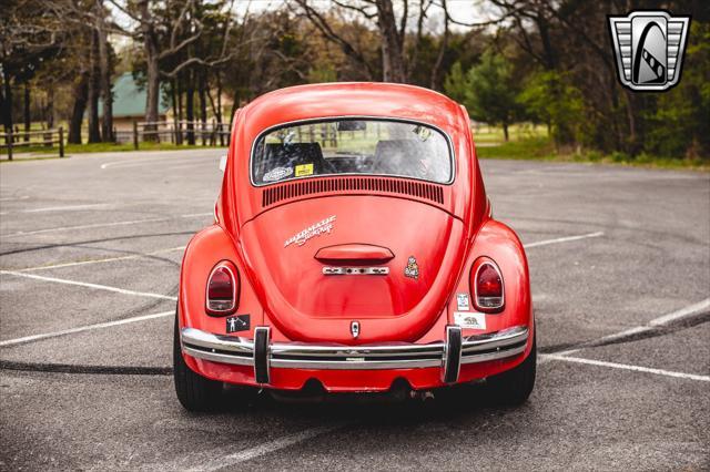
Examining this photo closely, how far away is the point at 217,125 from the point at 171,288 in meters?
46.9

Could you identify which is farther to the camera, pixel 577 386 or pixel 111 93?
pixel 111 93

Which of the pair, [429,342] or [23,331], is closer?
[429,342]

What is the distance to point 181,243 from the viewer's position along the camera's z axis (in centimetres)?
1098

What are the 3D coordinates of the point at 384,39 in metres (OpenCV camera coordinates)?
(1.05, -7.01, 32.62)

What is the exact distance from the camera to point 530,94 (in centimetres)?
3344

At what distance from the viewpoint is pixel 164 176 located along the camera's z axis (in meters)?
22.9

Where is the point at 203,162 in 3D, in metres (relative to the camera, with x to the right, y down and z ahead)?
(-4.84, -2.36, 29.27)

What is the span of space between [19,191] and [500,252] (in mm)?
16012

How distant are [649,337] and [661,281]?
2.23 m

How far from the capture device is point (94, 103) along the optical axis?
2048 inches

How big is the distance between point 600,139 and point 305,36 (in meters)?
20.4

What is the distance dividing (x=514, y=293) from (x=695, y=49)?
2247 cm

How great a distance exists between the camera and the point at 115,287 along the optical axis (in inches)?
328

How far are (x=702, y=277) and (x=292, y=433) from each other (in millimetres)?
5517

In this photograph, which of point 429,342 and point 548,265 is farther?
point 548,265

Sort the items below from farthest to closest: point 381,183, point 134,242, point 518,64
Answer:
point 518,64, point 134,242, point 381,183

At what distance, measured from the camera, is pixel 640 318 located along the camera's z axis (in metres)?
6.95

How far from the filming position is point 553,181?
21.3 metres

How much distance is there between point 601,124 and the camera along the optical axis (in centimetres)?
3042

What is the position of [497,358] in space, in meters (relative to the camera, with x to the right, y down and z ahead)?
(0.70, 0.60, 4.47)

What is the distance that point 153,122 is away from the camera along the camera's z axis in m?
46.1

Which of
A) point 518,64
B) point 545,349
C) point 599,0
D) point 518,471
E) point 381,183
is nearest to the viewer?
point 518,471
